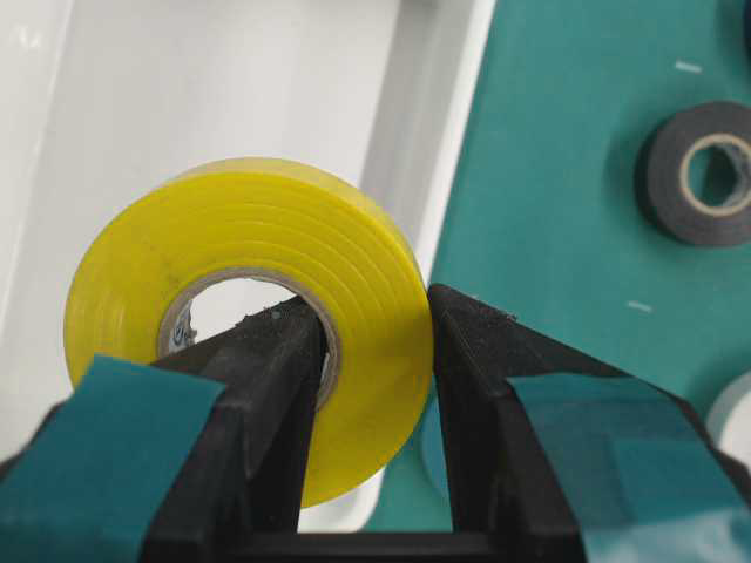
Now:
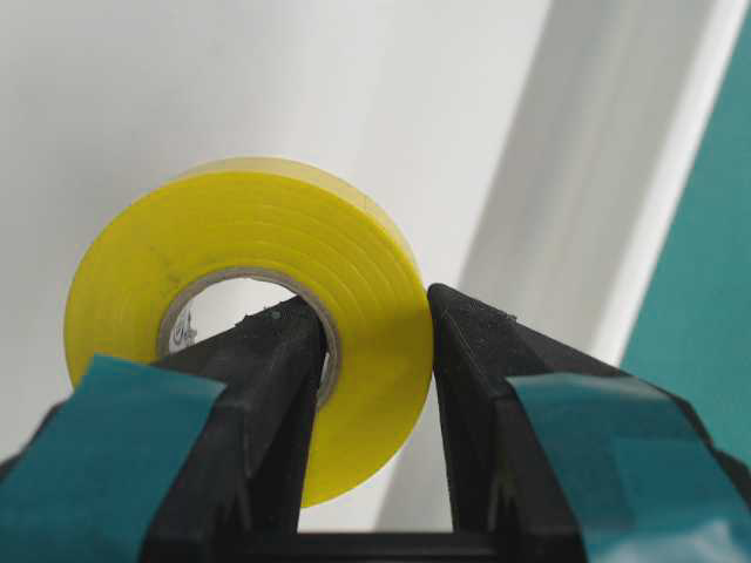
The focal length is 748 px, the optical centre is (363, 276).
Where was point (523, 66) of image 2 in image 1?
[368, 103]
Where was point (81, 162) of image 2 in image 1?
[106, 185]
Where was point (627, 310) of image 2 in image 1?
[430, 238]
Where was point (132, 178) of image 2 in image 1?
[137, 192]
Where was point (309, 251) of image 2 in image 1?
moved
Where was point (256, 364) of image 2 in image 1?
on the gripper
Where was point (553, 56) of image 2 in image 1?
[385, 96]
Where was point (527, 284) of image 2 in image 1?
hidden
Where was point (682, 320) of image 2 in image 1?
[482, 249]
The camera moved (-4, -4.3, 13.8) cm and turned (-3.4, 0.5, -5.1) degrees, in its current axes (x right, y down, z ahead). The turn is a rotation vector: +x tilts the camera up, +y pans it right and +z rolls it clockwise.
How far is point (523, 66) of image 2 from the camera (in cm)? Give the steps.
Match in image 1: (368, 103)
Lens distortion: small
With the camera's turn undone = (368, 103) rotated by (3.4, -0.5, 5.1) degrees = (379, 56)
Shift in x = 379 - 523 = -144 px
Pixels from centre = 379 - 363 = 16 px
Depth = (focal length · move right - pixels from centre · move ahead) / shift = (748 · (-4) - 16 · 13.8) / (-144) = (-2992 - 220.8) / (-144) = -3212.8 / (-144) = 22.3 cm
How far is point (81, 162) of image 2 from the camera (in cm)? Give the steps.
Match in image 1: (106, 185)
Lens distortion: small
With the camera's turn undone = (106, 185) rotated by (3.4, -0.5, 5.1) degrees = (107, 116)
Shift in y = 116 - 162 = -46 px
Pixels from centre = 116 - 276 = -160 px
Depth = (focal length · move down - pixels from centre · move ahead) / shift = (748 · (-4.3) - (-160) · 13.8) / (-46) = (-3216.4 - (-2208)) / (-46) = -1008.4 / (-46) = 21.9 cm
